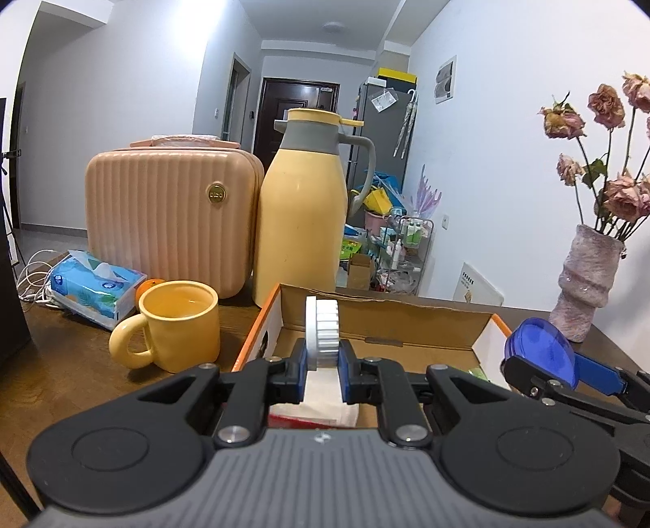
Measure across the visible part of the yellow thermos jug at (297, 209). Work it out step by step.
Physical size ~ 13.1 cm
Endpoints: (258, 201), (345, 219)
Size in the image = sqrt((345 - 258)**2 + (219 - 201)**2) = 89 px
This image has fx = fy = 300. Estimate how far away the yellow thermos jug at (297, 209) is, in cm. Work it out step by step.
Depth = focal length * physical size / size in the image = 300 * 13.1 / 89 = 44.2 cm
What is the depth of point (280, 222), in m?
0.42
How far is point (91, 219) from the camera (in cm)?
39.1
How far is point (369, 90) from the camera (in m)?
2.53
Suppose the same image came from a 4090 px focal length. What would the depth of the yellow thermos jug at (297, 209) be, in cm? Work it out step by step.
Depth = focal length * physical size / size in the image = 4090 * 13.1 / 89 = 602.0 cm
